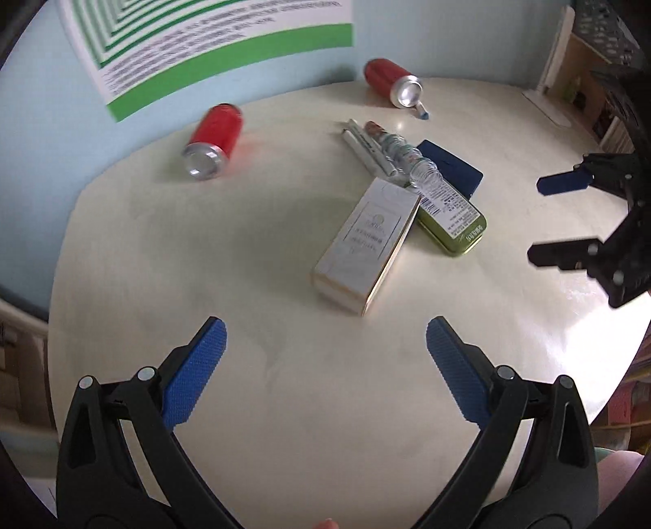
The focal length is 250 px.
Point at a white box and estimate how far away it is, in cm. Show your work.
Position in the image: (349, 274)
Endpoints: (342, 228), (394, 258)
Size in pixels = √((394 - 342)² + (258 - 228)²) = 60 px
Actual size ≈ 5.0 cm
Depth = focal length · actual size / size in pixels = 250 · 5.0 / 60 = 20.8 cm
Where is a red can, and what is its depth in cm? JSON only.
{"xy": [206, 153], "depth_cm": 26.2}
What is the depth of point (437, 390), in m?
0.184
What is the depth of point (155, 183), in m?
0.306
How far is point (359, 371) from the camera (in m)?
0.196
